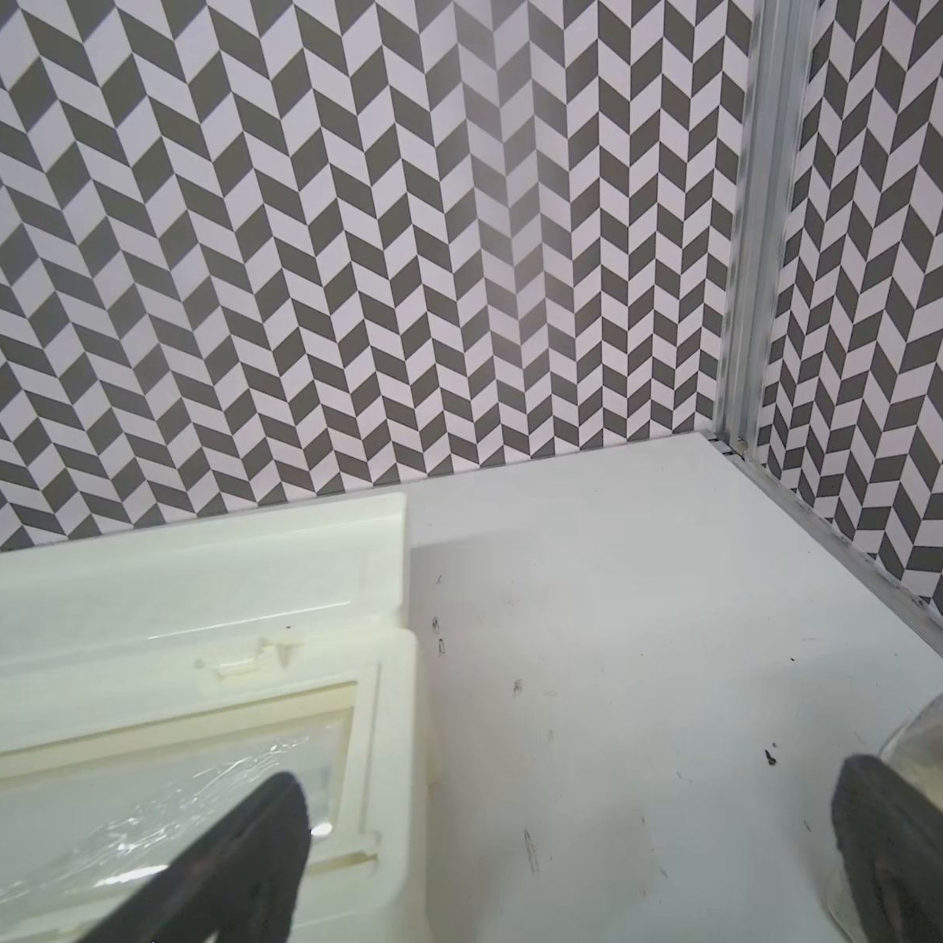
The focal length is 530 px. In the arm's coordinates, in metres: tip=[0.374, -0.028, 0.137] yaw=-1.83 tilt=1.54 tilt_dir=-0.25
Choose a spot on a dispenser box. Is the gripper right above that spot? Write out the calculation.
Dispenser box: at (70, 636)
Spot straight below the gripper: below the picture
Offset right in the picture ≈ -0.247 m
Offset up in the picture ≈ 0.147 m
Picture right, in the arm's axes = (cos(yaw), sin(yaw)) = (cos(-1.83), sin(-1.83)) = (-0.256, -0.967)
Picture up, in the arm's axes = (-sin(yaw), cos(yaw)) = (0.967, -0.256)
Move = offset right × picture right + offset up × picture up = -0.247 × (-0.256, -0.967) + 0.147 × (0.967, -0.256) = (0.205, 0.201) m
Target = tip + move = (0.374, -0.028) + (0.205, 0.201) = (0.579, 0.173) m
Distance to move = √(0.205² + 0.201²) = 0.287 m
Lined up (within 0.02 m)? 0.287 ≥ 0.02, so no
